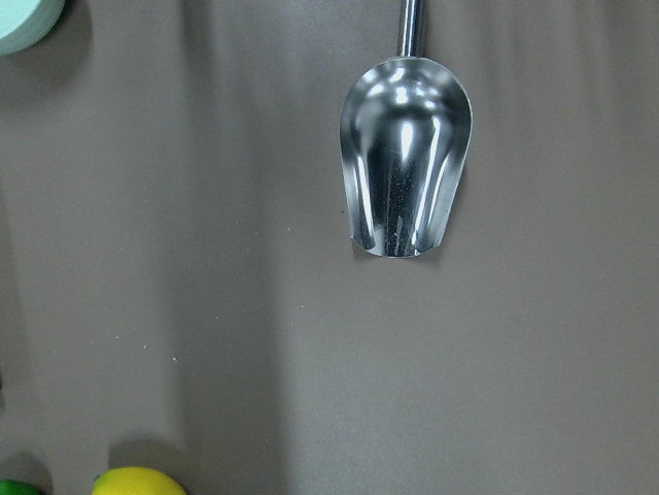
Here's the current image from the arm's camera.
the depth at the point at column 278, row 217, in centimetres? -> Estimated at 38.6 centimeters.
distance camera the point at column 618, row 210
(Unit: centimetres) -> I'd estimate 37.2 centimeters.
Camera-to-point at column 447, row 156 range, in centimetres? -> The camera is 34.6 centimeters from the point at column 447, row 156.
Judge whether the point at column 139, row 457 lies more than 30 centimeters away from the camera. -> Yes
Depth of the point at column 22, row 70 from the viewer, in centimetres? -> Its depth is about 40.0 centimeters.
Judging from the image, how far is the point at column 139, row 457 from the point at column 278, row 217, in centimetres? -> Straight line: 22.7 centimeters.
